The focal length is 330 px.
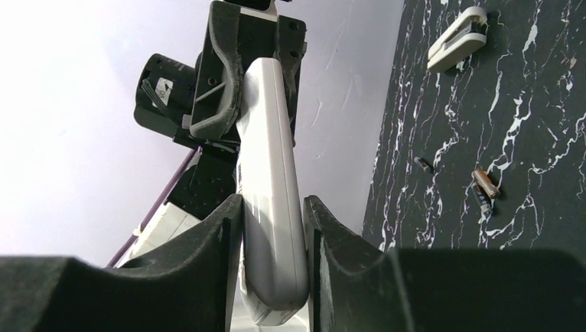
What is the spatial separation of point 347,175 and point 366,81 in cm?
21.7

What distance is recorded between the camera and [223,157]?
1.114 ft

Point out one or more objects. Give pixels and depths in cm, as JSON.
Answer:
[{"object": "remote", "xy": [271, 168], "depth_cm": 13.8}]

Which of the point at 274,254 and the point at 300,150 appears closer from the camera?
the point at 274,254

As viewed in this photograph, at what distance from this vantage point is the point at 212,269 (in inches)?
3.40

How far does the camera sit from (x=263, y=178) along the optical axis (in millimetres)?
137

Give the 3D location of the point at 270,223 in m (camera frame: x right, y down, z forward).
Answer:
(-0.009, 0.022, 0.125)

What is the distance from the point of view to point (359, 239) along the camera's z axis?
94 mm

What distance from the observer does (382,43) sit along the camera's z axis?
0.74 meters

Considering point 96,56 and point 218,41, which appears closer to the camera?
point 218,41

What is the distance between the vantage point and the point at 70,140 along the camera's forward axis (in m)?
0.69

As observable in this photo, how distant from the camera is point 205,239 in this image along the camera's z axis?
92 mm

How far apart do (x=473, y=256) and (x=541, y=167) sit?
0.36 metres

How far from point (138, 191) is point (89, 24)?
363mm

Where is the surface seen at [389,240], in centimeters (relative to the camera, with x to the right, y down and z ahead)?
(17.6, 13.7, 61.0)

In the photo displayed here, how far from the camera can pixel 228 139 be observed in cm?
23.6

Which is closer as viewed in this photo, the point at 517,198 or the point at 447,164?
the point at 517,198
